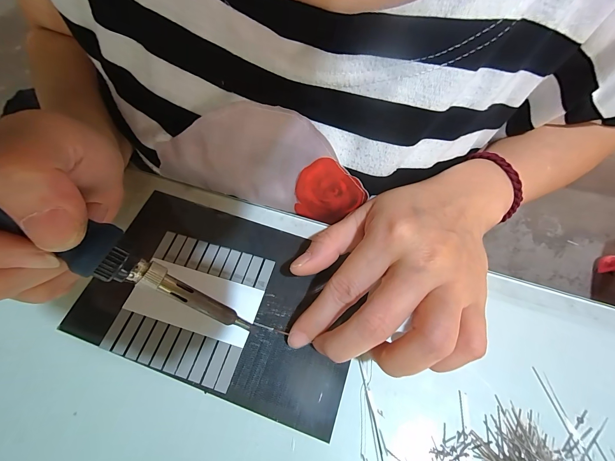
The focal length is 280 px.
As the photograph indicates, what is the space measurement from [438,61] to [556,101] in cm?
12.6

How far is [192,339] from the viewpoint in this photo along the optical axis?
0.163 metres

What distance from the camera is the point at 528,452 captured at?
0.139m

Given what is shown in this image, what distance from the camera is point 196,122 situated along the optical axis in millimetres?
170

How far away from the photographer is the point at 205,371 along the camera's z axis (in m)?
0.156

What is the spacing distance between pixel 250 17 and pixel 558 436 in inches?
10.74

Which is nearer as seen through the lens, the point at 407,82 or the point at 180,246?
the point at 407,82

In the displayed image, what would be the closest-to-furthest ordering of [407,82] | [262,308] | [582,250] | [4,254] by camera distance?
[4,254]
[407,82]
[262,308]
[582,250]

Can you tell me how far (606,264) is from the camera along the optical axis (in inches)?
38.97

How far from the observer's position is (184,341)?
16.3 centimetres

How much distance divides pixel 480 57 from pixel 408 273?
11.1 cm

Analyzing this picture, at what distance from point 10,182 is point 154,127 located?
0.352 feet

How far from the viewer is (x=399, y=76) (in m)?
0.146

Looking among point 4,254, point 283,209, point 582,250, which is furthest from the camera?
point 582,250

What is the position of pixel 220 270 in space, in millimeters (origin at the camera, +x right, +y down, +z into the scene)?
(-56, 26, 182)

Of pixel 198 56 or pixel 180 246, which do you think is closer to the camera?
pixel 198 56

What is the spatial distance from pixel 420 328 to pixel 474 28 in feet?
0.460

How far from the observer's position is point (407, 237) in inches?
5.49

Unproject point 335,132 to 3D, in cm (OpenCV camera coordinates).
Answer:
(1.7, -5.9, 17.1)

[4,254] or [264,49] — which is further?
[264,49]

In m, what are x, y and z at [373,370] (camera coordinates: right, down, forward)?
(0.037, 0.079, 0.155)

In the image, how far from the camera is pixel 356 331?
127 mm
